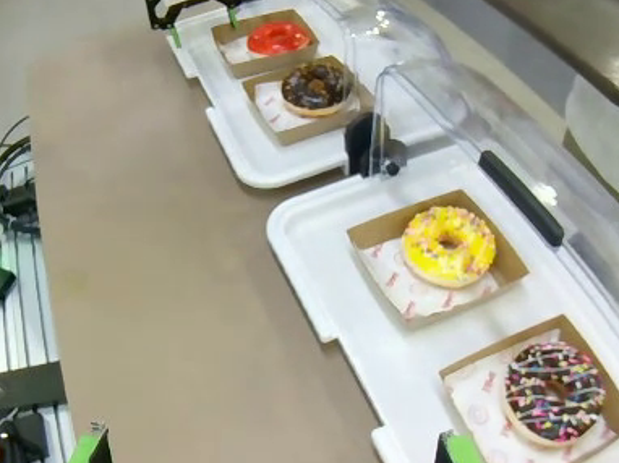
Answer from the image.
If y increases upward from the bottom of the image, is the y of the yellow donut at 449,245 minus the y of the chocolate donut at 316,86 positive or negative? Negative
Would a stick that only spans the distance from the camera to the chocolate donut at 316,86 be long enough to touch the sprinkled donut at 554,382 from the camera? Yes
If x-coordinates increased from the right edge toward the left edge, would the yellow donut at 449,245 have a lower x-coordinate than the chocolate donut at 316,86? Yes
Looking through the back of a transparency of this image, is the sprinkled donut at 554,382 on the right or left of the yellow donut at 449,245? Left
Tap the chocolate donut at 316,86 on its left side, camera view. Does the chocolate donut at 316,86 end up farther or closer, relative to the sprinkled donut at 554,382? Closer
